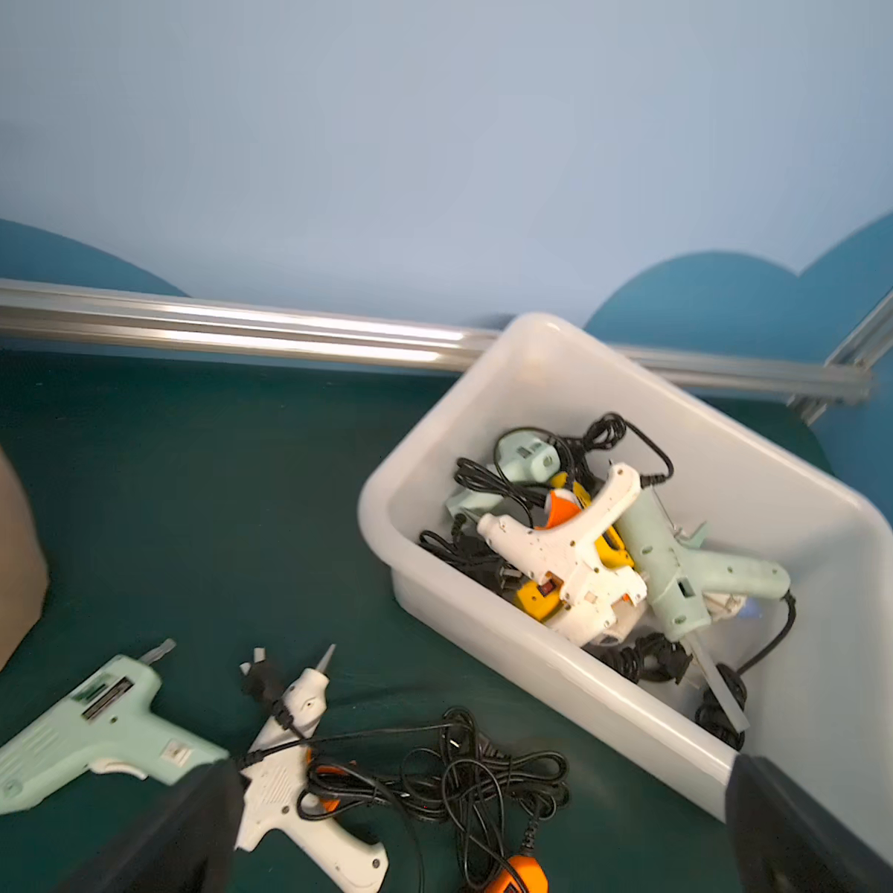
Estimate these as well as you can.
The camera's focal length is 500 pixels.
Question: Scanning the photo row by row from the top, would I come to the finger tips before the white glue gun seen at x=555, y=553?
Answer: No.

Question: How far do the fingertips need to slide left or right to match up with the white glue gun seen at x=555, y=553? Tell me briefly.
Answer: Around 0.050 metres to the right.

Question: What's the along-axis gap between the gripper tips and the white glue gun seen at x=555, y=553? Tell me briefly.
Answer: 0.253 metres along the approach axis.

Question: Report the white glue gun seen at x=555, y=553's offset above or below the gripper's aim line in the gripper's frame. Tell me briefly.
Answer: Move the gripper 0.129 metres down.

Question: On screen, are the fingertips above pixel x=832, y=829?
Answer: Yes.

